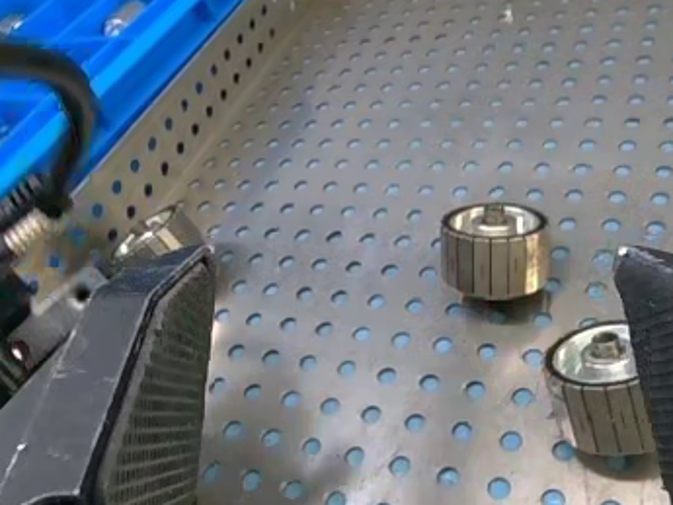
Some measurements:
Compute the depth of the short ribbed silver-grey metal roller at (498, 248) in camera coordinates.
Around 24.2 centimetres.
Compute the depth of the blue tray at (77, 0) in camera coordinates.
Around 50.2 centimetres.
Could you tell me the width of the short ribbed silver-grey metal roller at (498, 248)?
Maybe 3.4 centimetres.
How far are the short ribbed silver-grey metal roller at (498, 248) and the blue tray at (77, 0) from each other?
Around 37.0 centimetres, point to point.
